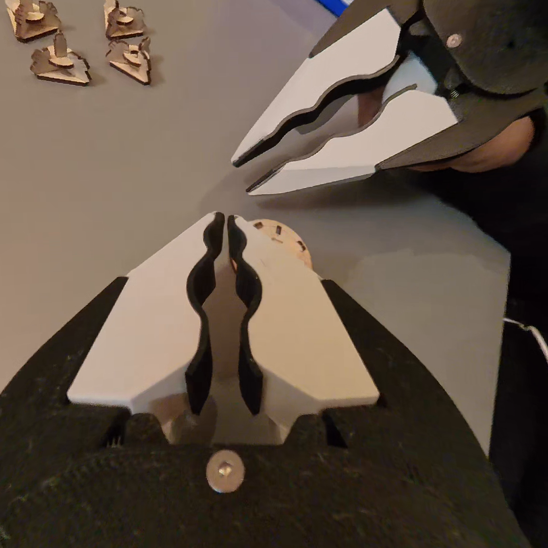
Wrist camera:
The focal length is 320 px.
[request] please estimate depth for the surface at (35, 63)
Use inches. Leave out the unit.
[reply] 6.3
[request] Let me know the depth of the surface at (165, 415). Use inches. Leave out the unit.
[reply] 2.7
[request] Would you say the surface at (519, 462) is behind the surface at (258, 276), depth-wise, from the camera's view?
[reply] yep
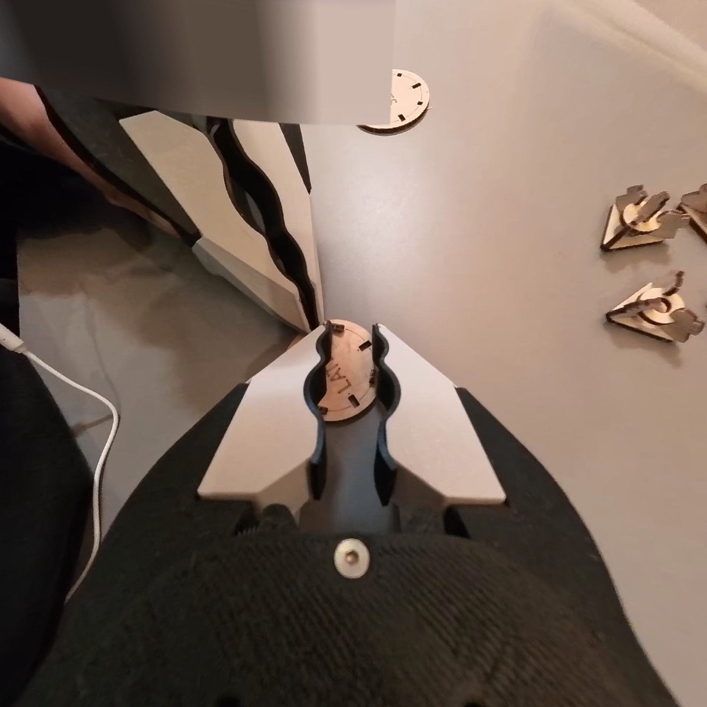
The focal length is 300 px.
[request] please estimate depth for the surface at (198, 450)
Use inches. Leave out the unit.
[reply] 2.9
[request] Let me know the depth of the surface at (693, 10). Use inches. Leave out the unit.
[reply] 6.7
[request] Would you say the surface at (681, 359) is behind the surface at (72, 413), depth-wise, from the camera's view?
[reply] nope
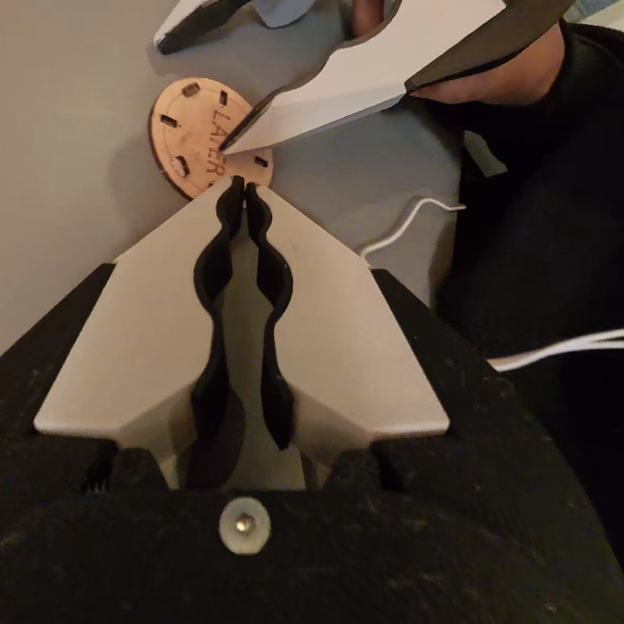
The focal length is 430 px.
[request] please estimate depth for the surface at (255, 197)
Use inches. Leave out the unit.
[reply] 4.7
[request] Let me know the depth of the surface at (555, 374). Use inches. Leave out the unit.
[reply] 8.5
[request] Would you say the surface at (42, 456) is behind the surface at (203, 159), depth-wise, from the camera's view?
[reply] nope
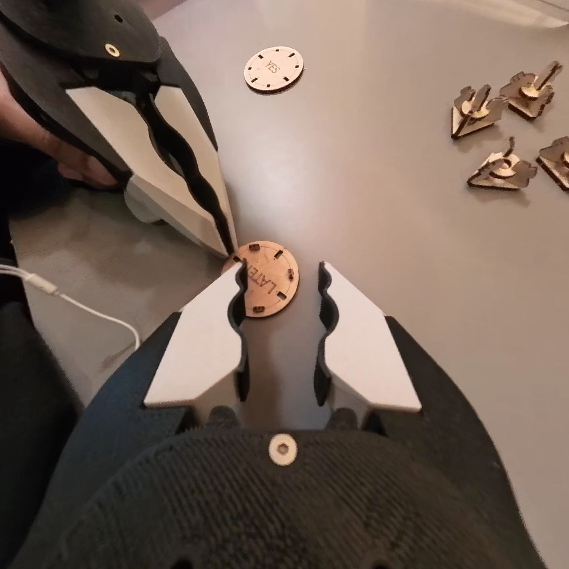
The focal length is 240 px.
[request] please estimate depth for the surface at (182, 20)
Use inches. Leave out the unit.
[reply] 10.0
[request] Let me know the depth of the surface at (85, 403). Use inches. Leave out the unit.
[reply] 6.0
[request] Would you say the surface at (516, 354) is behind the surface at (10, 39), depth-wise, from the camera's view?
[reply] yep
